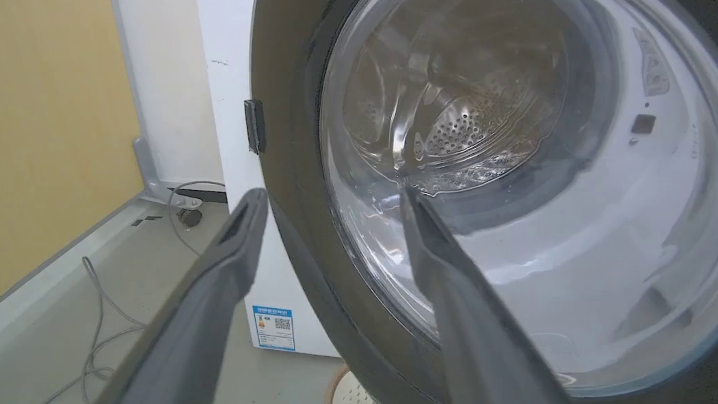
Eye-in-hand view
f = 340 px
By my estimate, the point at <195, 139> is 100.9 cm from the camera.
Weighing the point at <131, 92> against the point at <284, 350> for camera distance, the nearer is the point at <284, 350>.
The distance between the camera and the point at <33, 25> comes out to 62.1 cm.
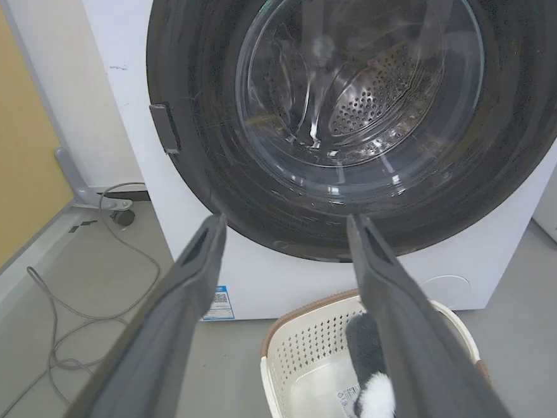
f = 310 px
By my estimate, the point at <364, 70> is 41.1 cm from the camera.
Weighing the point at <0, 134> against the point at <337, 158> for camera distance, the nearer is the point at <337, 158>.
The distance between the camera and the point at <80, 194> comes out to 105.7 cm.
